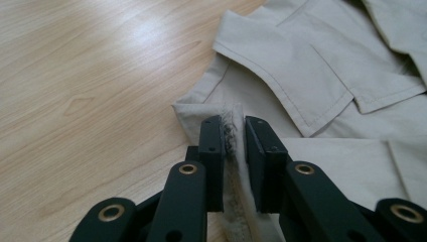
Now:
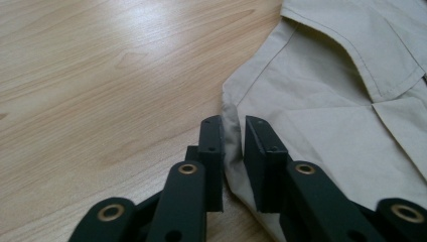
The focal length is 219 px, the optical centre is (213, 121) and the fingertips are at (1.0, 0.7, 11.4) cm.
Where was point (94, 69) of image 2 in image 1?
[42, 118]
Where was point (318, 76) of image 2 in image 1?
[251, 109]
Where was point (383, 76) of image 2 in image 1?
[307, 106]
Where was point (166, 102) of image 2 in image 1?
[107, 146]
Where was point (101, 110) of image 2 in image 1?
[45, 160]
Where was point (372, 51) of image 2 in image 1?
[294, 82]
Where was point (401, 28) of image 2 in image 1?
[329, 52]
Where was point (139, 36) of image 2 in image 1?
[88, 81]
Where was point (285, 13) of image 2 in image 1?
[215, 47]
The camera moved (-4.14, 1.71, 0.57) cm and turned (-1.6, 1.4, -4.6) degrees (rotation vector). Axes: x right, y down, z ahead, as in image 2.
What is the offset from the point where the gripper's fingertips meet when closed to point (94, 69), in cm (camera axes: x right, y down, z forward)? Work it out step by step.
In image 1: (42, 118)
Lens distortion: small
With the camera's turn undone = (42, 118) rotated by (1.6, -1.4, 4.6) degrees = (34, 98)
Parallax in x = 34 - 94 = -60 px
Pixels from centre = 34 - 213 = -179 px
Depth = (focal length * move right - pixels from centre * move ahead) / parallax = (219 * (-4.14) - (-179) * 0.57) / (-60) = (-906.66 - (-102.03)) / (-60) = -804.63 / (-60) = 13.4 cm
Right of the camera = (x - centre x) * depth / focal length = (94 - 213) * 13.4 / 219 = -7.3 cm
Down from the camera = (y - centre y) * depth / focal length = (69 - 121) * 13.4 / 219 = -3.2 cm
Offset = (right, down, depth) - fingertips = (-7.3, -3.2, 13.4) - (1.0, 0.7, 11.4) = (-8.3, -3.9, 2.0) cm
Is that point where the fingertips would close? no
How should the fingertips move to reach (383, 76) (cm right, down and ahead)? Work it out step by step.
In image 1: (307, 106)
Lens distortion: small
With the camera's turn undone = (307, 106) rotated by (1.6, -1.4, 4.6) degrees = (302, 107)
Parallax in x = 302 - 383 = -81 px
Pixels from centre = 302 - 213 = 89 px
Depth = (focal length * move right - pixels from centre * move ahead) / parallax = (219 * (-4.14) - 89 * 0.57) / (-81) = (-906.66 - 50.73) / (-81) = -957.39 / (-81) = 11.8 cm
Right of the camera = (x - centre x) * depth / focal length = (383 - 213) * 11.8 / 219 = 9.2 cm
Down from the camera = (y - centre y) * depth / focal length = (76 - 121) * 11.8 / 219 = -2.4 cm
Offset = (right, down, depth) - fingertips = (9.2, -2.4, 11.8) - (1.0, 0.7, 11.4) = (8.2, -3.1, 0.4) cm
Is that point where the fingertips would close? no
